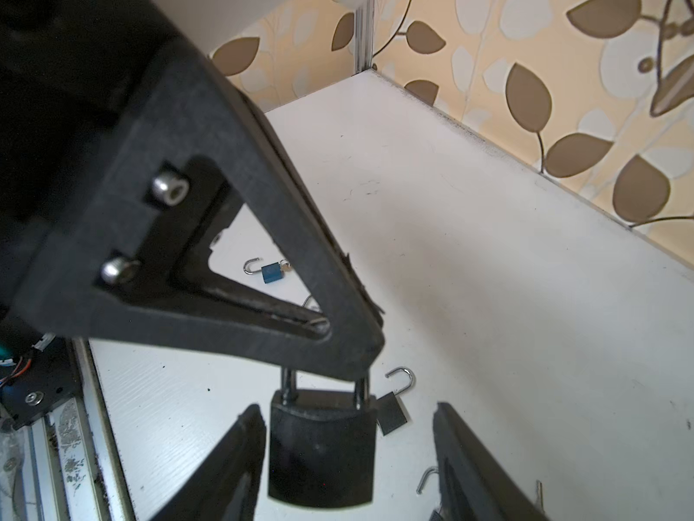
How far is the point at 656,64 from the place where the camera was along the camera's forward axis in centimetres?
36.9

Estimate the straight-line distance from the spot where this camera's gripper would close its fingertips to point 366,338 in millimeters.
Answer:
34

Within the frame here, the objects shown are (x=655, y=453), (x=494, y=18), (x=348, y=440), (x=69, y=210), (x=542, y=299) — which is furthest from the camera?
(x=494, y=18)

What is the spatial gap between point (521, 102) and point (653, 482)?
52.8 centimetres

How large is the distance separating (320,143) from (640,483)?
61.1 centimetres

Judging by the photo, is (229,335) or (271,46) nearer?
(229,335)

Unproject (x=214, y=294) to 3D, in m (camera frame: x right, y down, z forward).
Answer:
(-0.040, 0.010, 0.089)

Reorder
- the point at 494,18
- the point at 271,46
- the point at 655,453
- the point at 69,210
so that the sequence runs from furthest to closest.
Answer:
1. the point at 271,46
2. the point at 494,18
3. the point at 655,453
4. the point at 69,210

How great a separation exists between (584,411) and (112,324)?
1.403 feet

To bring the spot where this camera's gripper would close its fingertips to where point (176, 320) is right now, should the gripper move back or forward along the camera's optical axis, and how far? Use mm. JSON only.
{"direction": "back", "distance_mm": 25}

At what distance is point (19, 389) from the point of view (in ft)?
1.06

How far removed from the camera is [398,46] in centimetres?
67.2

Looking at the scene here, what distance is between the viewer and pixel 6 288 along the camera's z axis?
62mm

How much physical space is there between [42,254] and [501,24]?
2.146ft

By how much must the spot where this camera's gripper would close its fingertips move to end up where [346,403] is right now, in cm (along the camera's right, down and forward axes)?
(0.0, -0.9, -0.9)

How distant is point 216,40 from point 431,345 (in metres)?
0.35

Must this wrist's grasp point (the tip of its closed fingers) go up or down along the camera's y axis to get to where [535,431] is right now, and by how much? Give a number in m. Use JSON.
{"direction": "down", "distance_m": 0.122}

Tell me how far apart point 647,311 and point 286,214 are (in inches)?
20.65

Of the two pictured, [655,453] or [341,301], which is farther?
[655,453]

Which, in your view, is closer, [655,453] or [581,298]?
[655,453]

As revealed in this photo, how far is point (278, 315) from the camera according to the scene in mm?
87

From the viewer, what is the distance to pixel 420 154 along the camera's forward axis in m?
0.56

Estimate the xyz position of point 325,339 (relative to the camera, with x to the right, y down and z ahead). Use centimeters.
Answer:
(-0.6, 1.9, 7.7)

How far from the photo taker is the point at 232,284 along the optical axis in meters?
0.10

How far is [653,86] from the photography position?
14.97 inches

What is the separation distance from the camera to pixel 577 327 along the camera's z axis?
1.220ft

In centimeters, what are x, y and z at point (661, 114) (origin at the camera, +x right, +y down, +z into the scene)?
(43.1, -18.7, 38.8)
